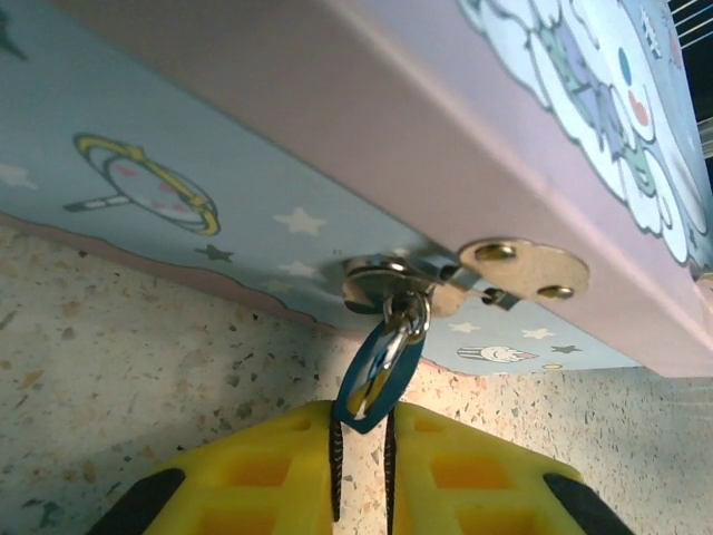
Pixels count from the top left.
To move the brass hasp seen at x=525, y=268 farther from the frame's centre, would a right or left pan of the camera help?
left
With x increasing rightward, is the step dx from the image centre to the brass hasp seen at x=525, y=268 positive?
yes
